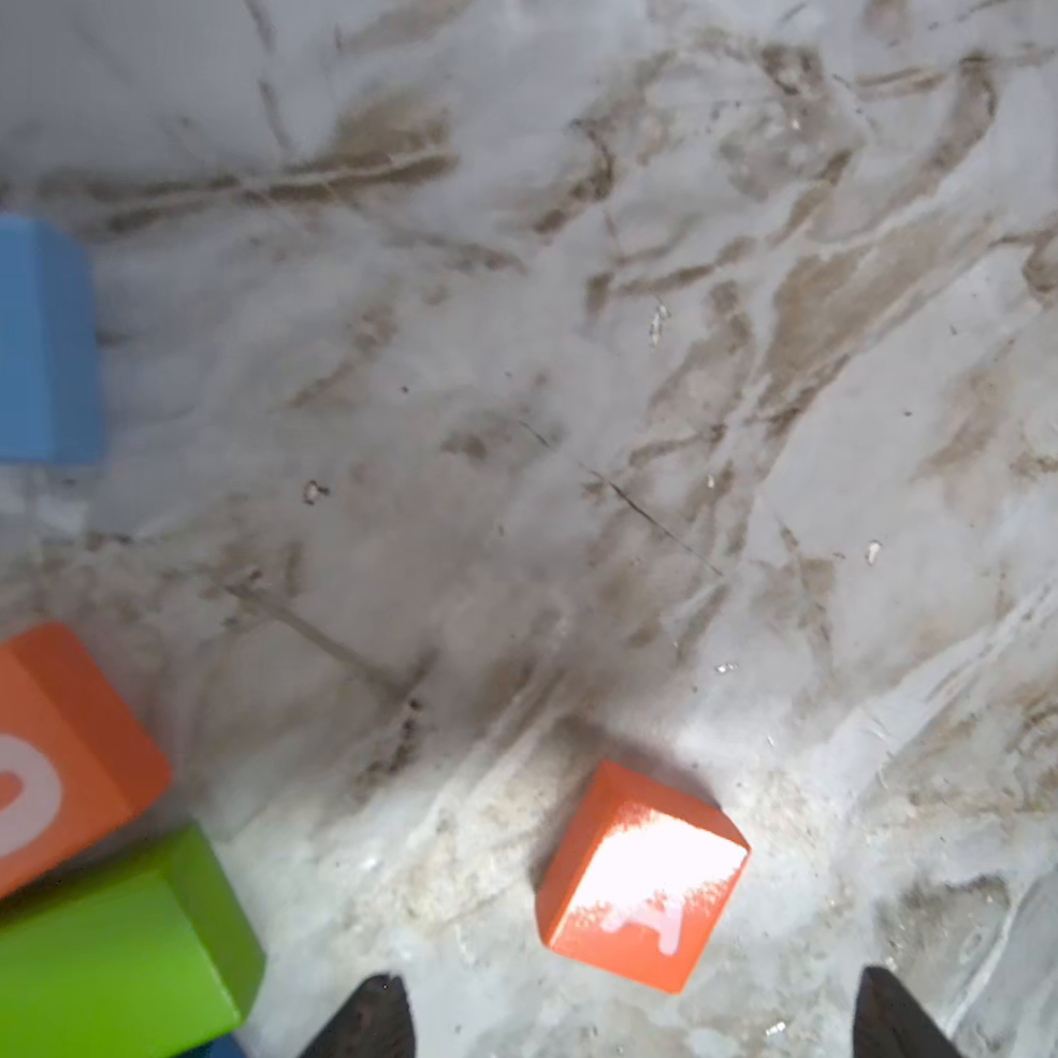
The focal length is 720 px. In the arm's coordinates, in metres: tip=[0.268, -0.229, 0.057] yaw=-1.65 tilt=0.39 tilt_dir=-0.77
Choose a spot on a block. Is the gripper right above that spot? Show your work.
Block: at (640, 878)
Going straight down, the gripper lands at: (585, 875)
Offset right in the picture ≈ 0.010 m
Offset up in the picture ≈ -0.001 m
Picture right, in the arm's axes = (cos(yaw), sin(yaw)) = (cos(-1.65), sin(-1.65)) = (-0.079, -0.997)
Picture up, in the arm's axes = (-sin(yaw), cos(yaw)) = (0.997, -0.079)
Move = offset right × picture right + offset up × picture up = 0.010 × (-0.079, -0.997) + (-0.001) × (0.997, -0.079) = (-0.002, -0.010) m
Target = tip + move = (0.268, -0.229) + (-0.002, -0.010) = (0.266, -0.239) m
Distance to move = √((-0.002)² + (-0.010)²) = 0.010 m
Lined up (within 0.02 m)? 0.010 < 0.02, so yes
